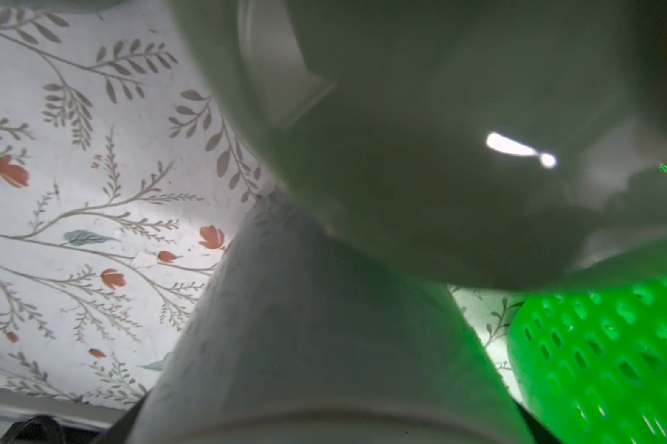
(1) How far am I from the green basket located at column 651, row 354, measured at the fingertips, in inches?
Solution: 3.4
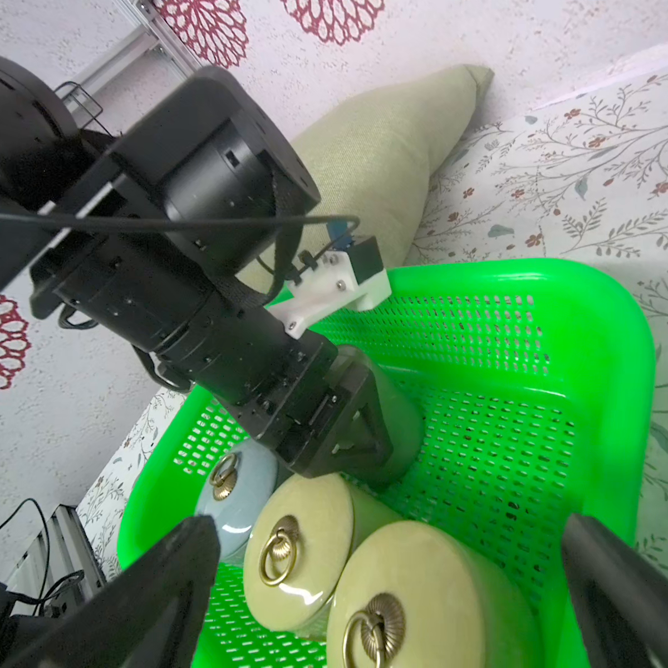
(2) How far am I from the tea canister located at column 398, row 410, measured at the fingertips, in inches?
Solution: 7.4
